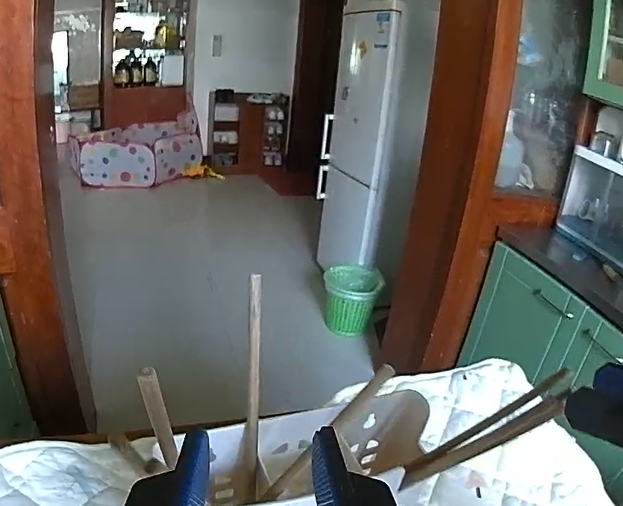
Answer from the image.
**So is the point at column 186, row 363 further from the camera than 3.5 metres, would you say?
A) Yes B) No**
B) No

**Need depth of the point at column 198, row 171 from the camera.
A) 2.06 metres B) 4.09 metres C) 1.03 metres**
B) 4.09 metres

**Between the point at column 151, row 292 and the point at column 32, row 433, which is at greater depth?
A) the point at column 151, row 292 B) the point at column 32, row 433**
A) the point at column 151, row 292

